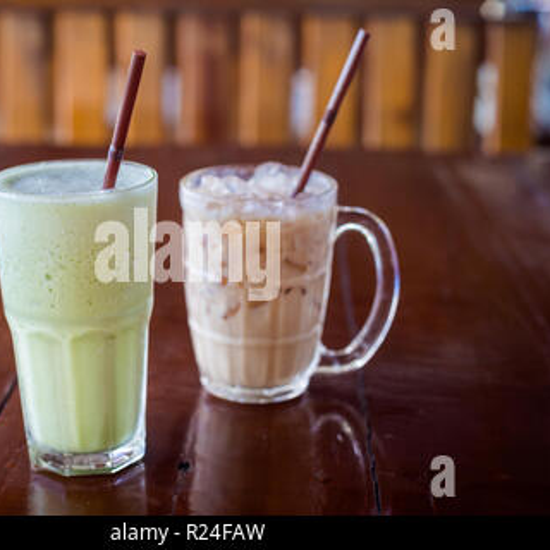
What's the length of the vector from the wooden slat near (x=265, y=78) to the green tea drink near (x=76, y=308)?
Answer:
about 109.1 centimetres
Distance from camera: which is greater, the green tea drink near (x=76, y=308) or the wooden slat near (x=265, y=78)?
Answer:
the wooden slat
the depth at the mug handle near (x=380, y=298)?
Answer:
about 83.3 centimetres
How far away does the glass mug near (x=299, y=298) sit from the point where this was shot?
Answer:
about 80.3 centimetres
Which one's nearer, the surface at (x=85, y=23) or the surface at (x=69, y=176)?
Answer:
the surface at (x=69, y=176)
